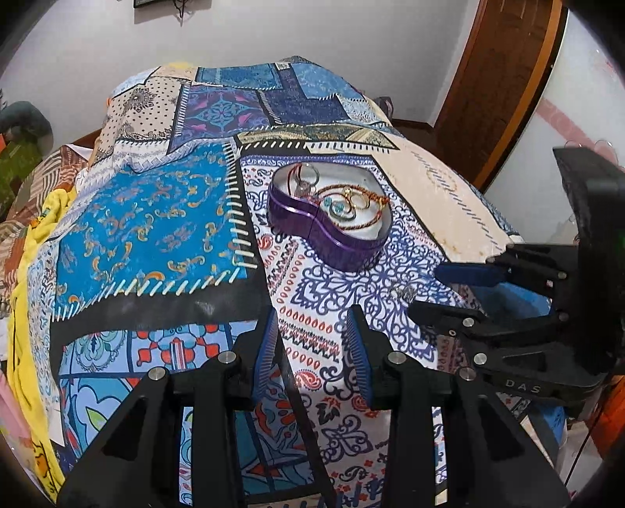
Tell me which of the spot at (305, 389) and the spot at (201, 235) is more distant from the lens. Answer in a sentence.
My answer is the spot at (201, 235).
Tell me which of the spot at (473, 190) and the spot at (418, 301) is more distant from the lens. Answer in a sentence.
My answer is the spot at (473, 190).
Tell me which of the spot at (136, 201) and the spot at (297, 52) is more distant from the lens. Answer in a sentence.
My answer is the spot at (297, 52).
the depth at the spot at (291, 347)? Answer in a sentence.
The depth is 14.4cm.
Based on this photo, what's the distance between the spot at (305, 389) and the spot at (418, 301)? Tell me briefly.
Estimated: 9.2cm.
